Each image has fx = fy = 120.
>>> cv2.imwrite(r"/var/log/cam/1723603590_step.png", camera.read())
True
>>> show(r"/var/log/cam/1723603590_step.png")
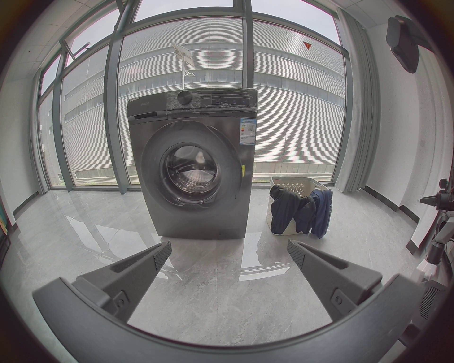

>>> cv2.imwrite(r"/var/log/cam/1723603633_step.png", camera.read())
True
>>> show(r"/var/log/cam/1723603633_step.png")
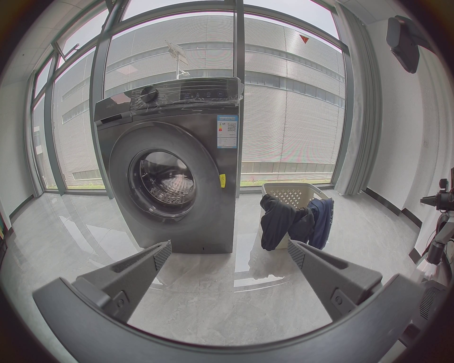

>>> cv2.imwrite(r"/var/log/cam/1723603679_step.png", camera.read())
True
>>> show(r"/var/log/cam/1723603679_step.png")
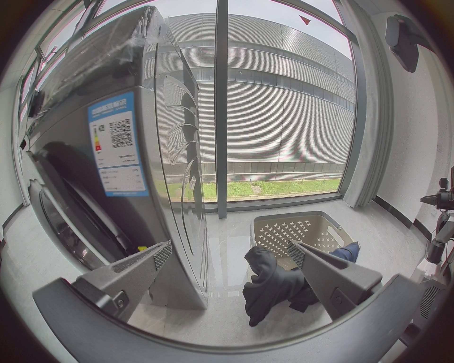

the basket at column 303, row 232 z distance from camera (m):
0.519
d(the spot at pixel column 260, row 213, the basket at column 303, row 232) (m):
0.515
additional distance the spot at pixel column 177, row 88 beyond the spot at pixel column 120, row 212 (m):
0.042
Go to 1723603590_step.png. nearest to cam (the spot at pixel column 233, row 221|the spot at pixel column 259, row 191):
spot at pixel column 233, row 221
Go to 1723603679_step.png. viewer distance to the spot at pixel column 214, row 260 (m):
0.625
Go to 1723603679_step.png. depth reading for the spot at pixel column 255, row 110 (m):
0.807
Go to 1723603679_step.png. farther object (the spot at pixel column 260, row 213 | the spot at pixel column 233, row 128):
spot at pixel column 260, row 213
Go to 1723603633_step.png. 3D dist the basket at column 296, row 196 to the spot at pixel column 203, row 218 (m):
0.651
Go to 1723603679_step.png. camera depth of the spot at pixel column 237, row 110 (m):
0.799
